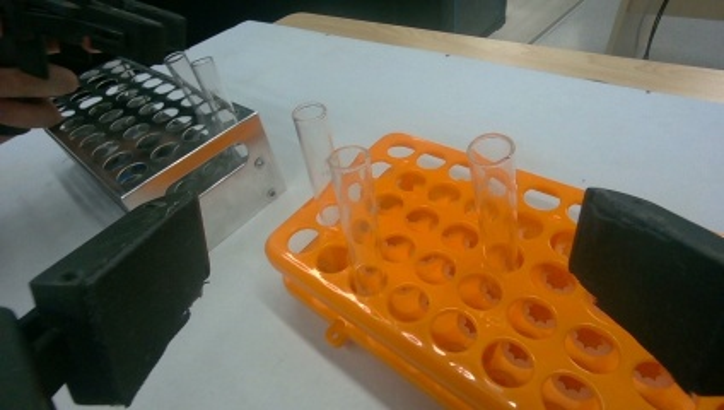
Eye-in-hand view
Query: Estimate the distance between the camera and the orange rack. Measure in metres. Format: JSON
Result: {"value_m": 0.145}
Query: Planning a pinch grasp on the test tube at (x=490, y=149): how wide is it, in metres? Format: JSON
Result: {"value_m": 0.014}
